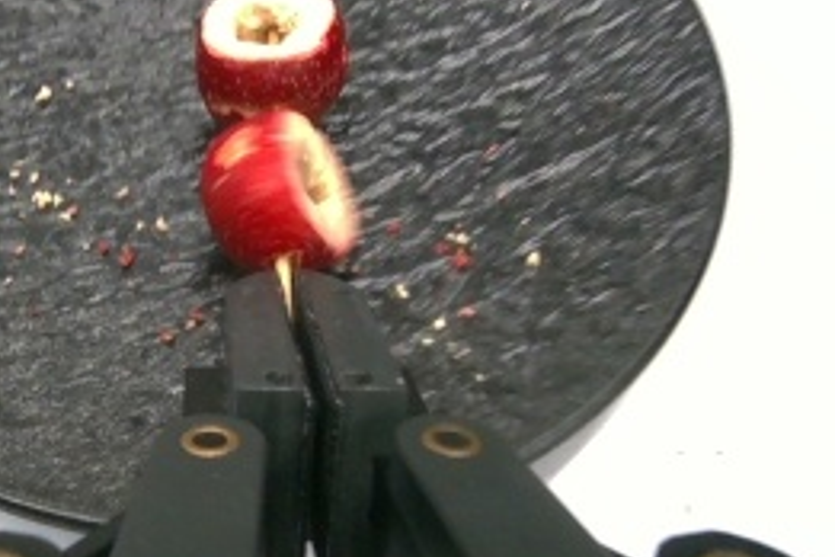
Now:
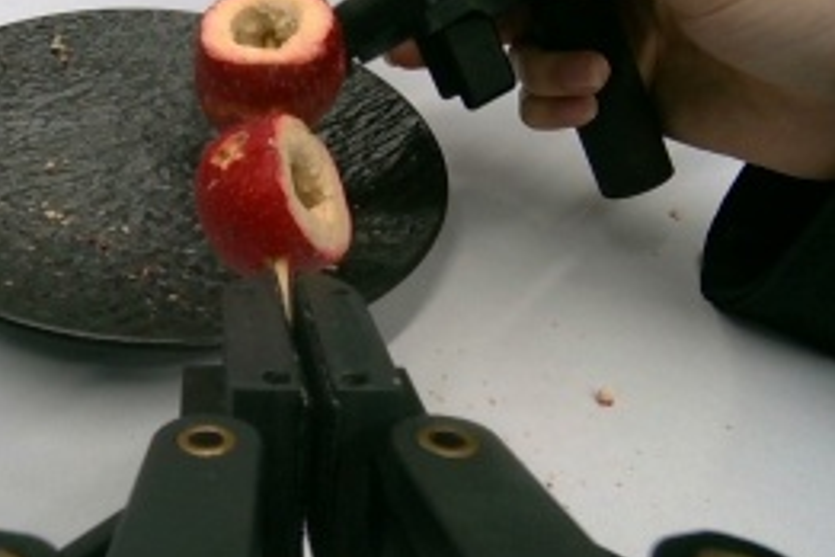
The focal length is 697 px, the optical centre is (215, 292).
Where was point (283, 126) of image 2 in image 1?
moved
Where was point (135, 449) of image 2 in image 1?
out of view
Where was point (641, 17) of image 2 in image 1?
out of view
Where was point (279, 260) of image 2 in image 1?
moved
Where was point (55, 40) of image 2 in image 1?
out of view
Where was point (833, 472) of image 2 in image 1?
out of view
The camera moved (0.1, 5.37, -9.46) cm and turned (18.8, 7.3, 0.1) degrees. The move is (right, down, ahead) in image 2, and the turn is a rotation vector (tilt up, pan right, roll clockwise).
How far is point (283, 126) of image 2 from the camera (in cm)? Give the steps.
In image 1: it moved, so can't triangulate
Depth by eye ≈ 13.3 cm
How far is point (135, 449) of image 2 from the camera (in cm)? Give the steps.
In image 1: out of view, so can't triangulate
Depth by eye ≈ 18.4 cm
